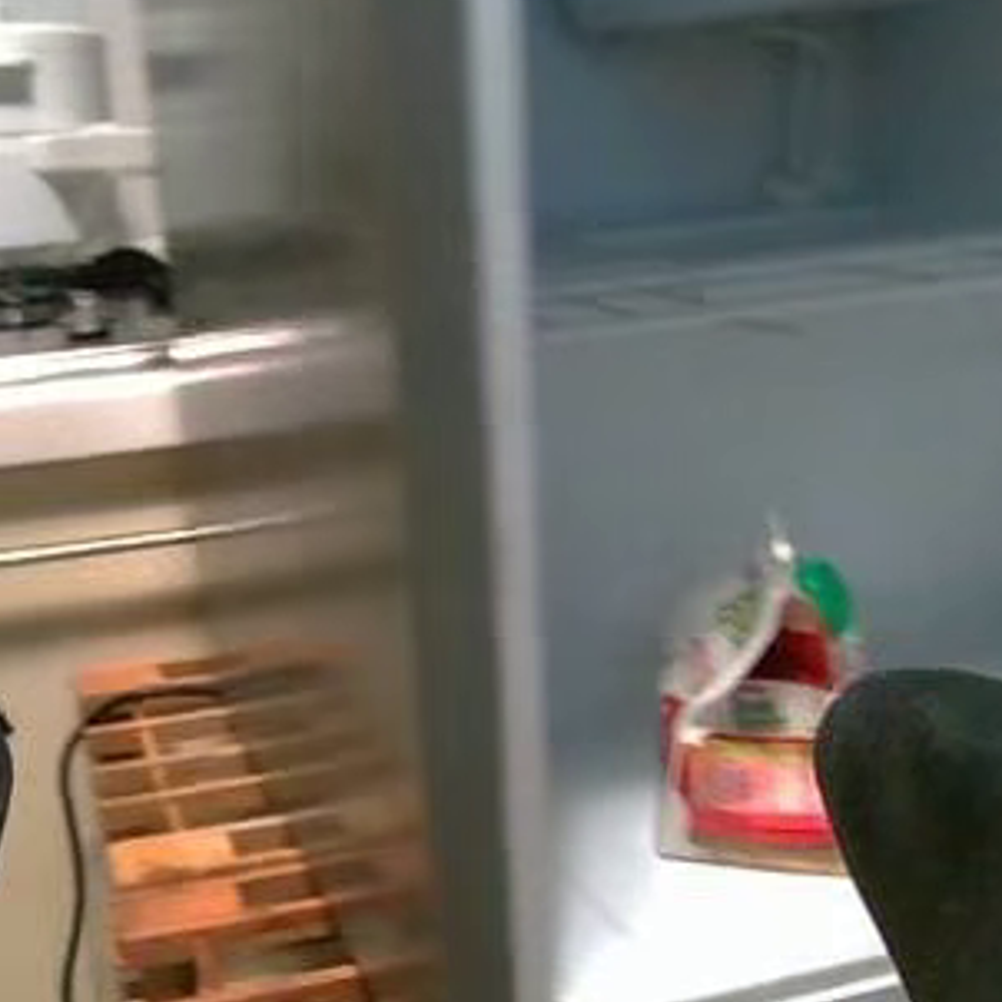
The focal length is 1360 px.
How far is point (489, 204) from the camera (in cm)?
32.1
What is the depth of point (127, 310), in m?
0.866
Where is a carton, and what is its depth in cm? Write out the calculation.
Location: (754, 718)
Edge pixels: (744, 868), (769, 524)
Size in pixels = sqrt((769 - 744)^2 + (868 - 524)^2) = 345 px
Actual size: about 12.0 cm
Depth = focal length * actual size / size in pixels = 1360 * 12.0 / 345 = 47.3 cm
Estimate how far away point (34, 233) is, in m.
0.969
